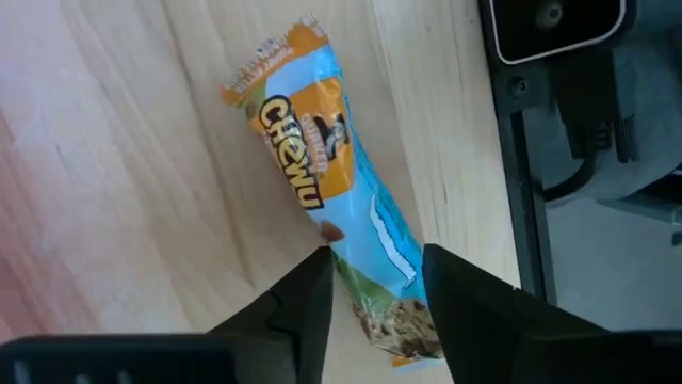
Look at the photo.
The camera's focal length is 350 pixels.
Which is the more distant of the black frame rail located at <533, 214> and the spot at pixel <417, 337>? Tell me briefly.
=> Farther: the black frame rail located at <533, 214>
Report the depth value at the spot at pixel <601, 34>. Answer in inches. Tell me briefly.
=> About 3.9 in.
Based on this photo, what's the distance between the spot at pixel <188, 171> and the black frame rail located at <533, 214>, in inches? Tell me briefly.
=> Approximately 5.7 in.
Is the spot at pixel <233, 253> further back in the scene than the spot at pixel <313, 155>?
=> yes
